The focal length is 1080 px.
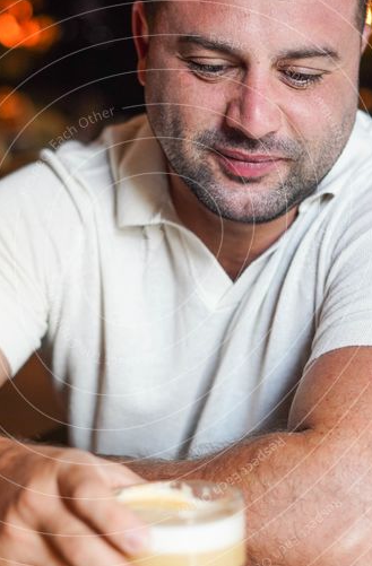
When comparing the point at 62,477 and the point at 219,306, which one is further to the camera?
the point at 219,306

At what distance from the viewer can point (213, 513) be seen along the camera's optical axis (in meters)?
0.47

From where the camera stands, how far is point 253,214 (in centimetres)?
88

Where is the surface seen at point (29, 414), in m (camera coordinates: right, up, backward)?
(-0.16, -0.14, -1.11)

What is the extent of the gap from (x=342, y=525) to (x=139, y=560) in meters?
0.21

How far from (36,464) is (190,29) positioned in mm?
411

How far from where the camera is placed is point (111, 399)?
96 centimetres

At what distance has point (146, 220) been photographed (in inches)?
37.4

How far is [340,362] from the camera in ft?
2.36

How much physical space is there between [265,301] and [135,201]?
15cm

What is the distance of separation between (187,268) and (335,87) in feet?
0.70

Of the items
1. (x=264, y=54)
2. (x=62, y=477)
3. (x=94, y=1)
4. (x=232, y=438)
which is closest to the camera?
(x=62, y=477)

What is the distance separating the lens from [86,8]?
3.68 m

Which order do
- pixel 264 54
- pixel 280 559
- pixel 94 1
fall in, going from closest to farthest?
pixel 280 559 < pixel 264 54 < pixel 94 1

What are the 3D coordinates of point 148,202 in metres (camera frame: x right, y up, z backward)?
(-0.03, 0.07, -0.96)

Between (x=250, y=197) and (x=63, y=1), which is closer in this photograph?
(x=250, y=197)

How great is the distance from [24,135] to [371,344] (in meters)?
2.87

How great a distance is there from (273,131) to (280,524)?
307mm

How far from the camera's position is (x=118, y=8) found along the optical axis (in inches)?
156

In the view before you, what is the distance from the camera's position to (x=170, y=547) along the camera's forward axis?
46cm

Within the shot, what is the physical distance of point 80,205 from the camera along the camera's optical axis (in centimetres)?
97

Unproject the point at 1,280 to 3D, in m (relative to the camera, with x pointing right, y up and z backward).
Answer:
(-0.16, 0.00, -0.94)
